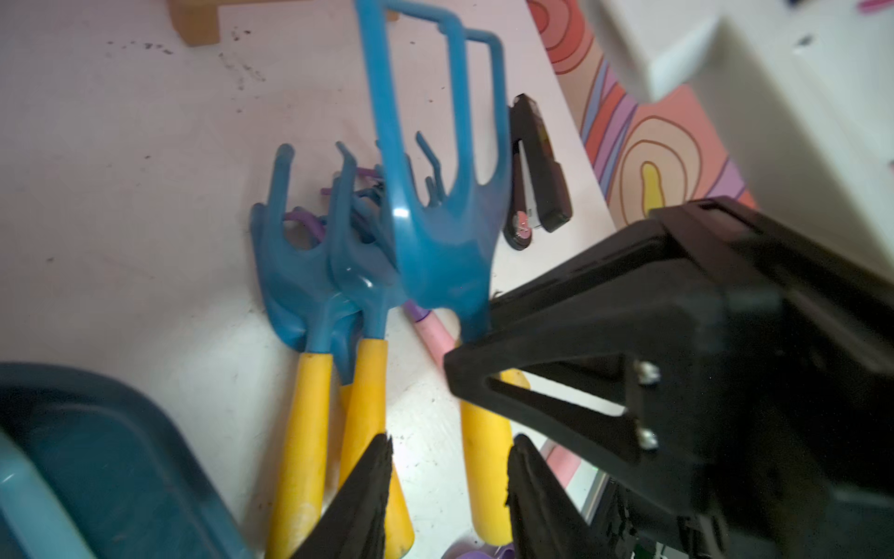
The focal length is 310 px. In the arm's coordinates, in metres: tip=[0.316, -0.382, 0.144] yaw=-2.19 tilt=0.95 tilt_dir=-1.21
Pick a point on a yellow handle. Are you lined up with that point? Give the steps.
Yellow handle: pixel (302, 466)
Spot straight below the gripper: (323, 410)
Error right in the image: about -0.014 m
Error up in the image: about -0.021 m
Image right, in the arm's axes = (cos(yaw), sin(yaw)) = (cos(-2.19), sin(-2.19)) = (-0.580, -0.814)
Image up, in the arm's axes = (-sin(yaw), cos(yaw)) = (0.814, -0.580)
Move = error right * image right + error up * image up = -0.014 * (-0.580, -0.814) + (-0.021) * (0.814, -0.580) = (-0.009, 0.024) m
Target = tip + move = (0.316, -0.382) + (-0.009, 0.024) = (0.307, -0.358) m
Length of the move = sqrt((-0.009)^2 + 0.024^2) = 0.026 m
Lined up (within 0.02 m)? 0.026 >= 0.02, so no
